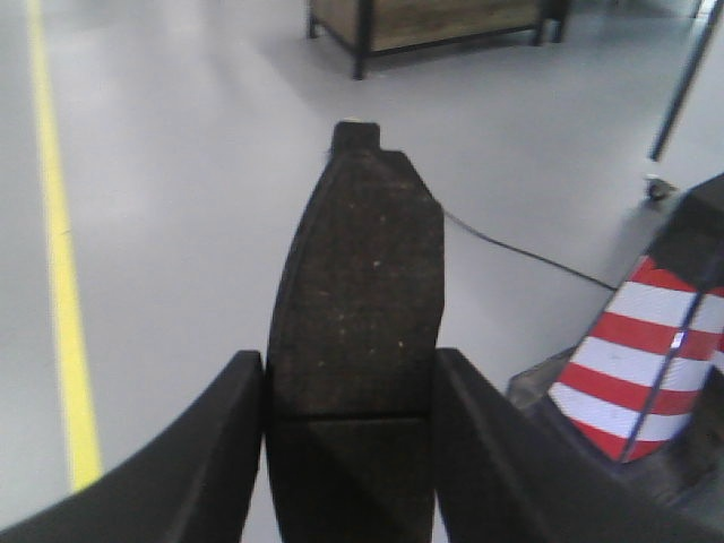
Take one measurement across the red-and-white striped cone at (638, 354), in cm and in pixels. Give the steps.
Physical span: about 22.1 cm
Edges: (594, 325), (698, 394)
Span in pixels = sqrt((698 - 594)^2 + (394 - 325)^2) = 125 px
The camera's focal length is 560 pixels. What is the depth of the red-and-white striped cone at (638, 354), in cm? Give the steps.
Distance = focal length * physical span / span in pixels = 560 * 22.1 / 125 = 99.0 cm
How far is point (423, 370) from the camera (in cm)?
11.6
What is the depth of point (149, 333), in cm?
141.8
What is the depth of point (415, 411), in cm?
9.2
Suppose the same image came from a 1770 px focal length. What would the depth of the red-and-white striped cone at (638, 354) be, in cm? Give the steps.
Distance = focal length * physical span / span in pixels = 1770 * 22.1 / 125 = 312.9 cm
